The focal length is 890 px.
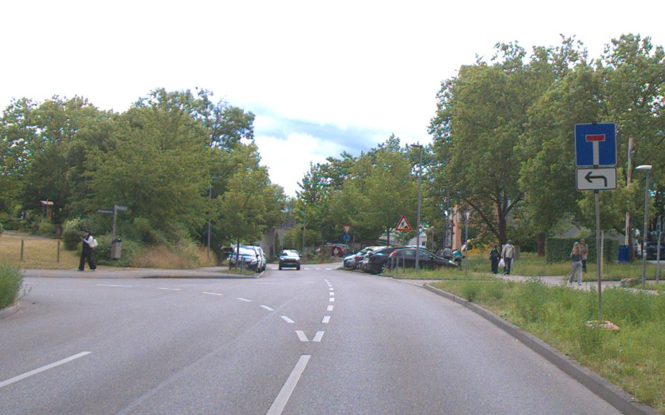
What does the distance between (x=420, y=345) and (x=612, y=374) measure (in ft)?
13.0

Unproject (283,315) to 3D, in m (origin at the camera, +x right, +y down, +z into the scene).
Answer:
(-0.94, 1.97, 17.15)

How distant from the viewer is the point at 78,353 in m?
11.3

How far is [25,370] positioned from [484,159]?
6094 centimetres

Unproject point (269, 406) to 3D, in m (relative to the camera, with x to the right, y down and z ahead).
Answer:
(-0.55, 1.68, 7.91)

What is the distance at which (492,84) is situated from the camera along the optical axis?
72.2 meters

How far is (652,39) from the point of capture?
5398 centimetres

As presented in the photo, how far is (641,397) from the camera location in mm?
7719

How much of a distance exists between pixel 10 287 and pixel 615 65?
49.2 m

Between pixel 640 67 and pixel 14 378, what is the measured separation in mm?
49832

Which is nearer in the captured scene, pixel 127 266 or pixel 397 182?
pixel 127 266

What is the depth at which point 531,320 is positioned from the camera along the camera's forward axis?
13.9 metres

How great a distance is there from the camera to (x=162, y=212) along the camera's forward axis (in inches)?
1785

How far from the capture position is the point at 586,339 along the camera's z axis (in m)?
10.4

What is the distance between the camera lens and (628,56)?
5391cm

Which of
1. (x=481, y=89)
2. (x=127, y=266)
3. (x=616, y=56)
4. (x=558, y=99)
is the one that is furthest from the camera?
(x=481, y=89)

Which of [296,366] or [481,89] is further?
[481,89]

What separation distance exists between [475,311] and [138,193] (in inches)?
1143

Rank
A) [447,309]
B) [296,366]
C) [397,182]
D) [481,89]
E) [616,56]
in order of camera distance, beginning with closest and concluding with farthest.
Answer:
[296,366]
[447,309]
[616,56]
[397,182]
[481,89]

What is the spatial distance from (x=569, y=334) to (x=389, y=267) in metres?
38.1

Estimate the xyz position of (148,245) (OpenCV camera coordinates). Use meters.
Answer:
(-9.62, 1.91, 47.72)

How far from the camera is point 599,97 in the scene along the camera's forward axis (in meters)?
50.9

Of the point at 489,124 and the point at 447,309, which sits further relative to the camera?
the point at 489,124
